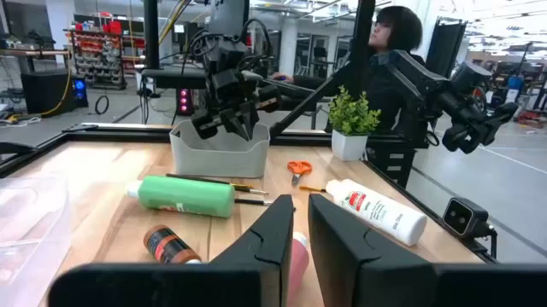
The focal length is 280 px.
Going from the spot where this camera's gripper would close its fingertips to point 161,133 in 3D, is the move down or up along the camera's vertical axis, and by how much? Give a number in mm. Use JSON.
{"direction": "up", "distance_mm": 76}

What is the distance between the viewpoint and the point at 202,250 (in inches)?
13.14

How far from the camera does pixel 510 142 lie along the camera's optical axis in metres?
3.363

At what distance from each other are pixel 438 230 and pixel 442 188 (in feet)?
6.831

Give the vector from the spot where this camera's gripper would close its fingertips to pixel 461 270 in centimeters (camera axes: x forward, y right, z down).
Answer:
(-7.5, 1.4, -0.4)

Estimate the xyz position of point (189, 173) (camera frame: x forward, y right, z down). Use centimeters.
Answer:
(52.5, -16.5, 3.3)

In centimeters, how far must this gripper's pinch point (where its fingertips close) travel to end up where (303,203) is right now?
35.1

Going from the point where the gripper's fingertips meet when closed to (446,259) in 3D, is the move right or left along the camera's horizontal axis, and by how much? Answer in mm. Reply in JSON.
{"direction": "right", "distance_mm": 203}

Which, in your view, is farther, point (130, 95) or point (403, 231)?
point (130, 95)

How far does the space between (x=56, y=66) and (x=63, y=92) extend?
0.540 meters

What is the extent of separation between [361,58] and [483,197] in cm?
201.5

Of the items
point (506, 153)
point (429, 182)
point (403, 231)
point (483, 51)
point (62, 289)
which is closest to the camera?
point (62, 289)

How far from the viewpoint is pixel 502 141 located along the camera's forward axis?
3.378m

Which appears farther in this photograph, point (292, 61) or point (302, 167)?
point (292, 61)

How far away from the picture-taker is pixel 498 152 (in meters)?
3.046

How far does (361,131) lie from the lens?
62.8cm

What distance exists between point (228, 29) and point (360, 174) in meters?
0.402

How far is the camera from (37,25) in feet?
12.058

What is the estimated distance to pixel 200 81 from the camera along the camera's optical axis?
40.99 inches

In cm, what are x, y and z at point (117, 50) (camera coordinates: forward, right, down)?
(391.5, -226.3, -150.7)

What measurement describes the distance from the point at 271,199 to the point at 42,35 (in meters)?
4.872

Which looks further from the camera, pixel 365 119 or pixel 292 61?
pixel 292 61

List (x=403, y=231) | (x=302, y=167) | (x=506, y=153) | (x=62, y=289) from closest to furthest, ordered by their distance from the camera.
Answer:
(x=62, y=289)
(x=403, y=231)
(x=302, y=167)
(x=506, y=153)

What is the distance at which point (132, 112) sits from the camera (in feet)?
11.704

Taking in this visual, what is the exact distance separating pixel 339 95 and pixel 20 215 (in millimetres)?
591

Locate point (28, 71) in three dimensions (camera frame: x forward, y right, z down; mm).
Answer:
(3686, -3330, -1144)

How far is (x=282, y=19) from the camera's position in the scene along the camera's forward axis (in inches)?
147.95
